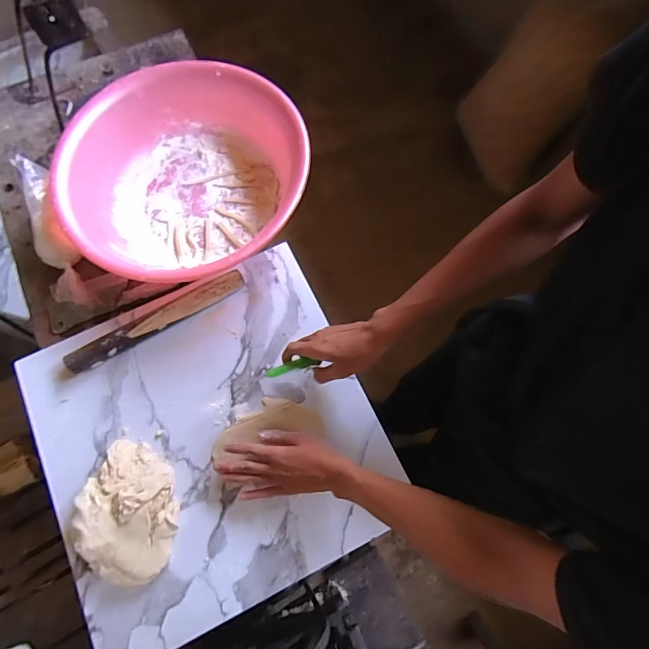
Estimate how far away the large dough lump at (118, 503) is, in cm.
57.5
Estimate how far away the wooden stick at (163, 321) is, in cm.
66.9
